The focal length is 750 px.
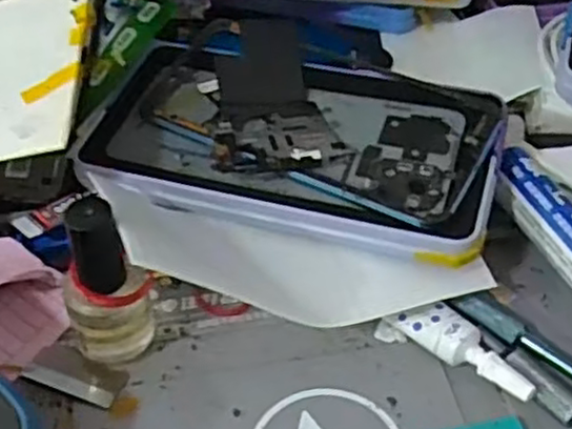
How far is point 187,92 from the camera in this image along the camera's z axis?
388mm

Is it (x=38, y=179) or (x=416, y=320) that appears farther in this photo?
(x=38, y=179)

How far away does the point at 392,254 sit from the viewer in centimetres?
31.4

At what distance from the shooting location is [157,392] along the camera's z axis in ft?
1.006

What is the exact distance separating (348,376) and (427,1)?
0.238 metres

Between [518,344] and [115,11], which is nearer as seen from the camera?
[518,344]

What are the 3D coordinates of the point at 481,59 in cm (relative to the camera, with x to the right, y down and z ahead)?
(11.0, -8.8, 42.2)

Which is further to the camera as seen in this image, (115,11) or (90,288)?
(115,11)

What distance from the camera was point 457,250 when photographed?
0.302m

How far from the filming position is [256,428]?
0.972 ft

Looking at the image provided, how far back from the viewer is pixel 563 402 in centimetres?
29.5

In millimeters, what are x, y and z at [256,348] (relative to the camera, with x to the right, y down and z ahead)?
(-13, 57, 320)

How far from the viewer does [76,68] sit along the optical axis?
1.089ft

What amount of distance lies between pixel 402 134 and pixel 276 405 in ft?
0.457

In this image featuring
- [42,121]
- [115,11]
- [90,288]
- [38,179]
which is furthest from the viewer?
[115,11]

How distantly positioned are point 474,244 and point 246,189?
0.105 meters

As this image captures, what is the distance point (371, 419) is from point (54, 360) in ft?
0.434

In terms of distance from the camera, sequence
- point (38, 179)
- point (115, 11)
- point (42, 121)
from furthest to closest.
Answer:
point (115, 11), point (38, 179), point (42, 121)

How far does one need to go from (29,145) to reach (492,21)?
28.3 cm

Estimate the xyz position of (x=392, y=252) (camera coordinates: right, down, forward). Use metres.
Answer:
(0.045, 0.016, 0.314)

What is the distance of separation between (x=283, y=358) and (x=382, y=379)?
0.138 ft

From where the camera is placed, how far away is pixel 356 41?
0.450 meters

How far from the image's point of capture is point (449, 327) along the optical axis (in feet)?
1.024
